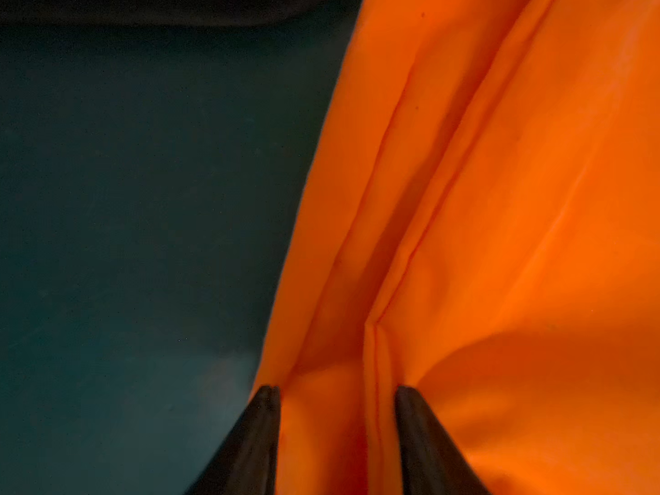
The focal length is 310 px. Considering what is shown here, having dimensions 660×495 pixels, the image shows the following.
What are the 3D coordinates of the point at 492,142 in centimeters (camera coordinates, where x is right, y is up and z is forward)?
(4.8, 2.9, 8.7)

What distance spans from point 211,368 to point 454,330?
0.086 meters

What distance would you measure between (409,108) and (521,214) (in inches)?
1.79

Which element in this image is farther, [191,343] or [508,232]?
[191,343]

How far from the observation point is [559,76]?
0.082 m

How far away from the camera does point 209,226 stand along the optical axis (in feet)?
0.340

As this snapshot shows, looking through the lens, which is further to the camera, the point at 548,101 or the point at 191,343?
the point at 191,343

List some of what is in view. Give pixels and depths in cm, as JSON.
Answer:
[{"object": "shorts", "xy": [568, 205], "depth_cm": 9.1}]

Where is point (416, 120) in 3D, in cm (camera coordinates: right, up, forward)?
(2.7, 3.7, 9.3)

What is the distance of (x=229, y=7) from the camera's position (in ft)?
0.280

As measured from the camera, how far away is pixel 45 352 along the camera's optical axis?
4.39 inches

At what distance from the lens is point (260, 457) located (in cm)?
8.2

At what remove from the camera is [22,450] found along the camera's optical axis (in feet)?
0.388

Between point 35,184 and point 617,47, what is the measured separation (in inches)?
7.12

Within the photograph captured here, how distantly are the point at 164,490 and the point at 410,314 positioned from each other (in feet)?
0.366

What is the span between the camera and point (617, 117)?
87 mm

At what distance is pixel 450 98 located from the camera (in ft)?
0.295
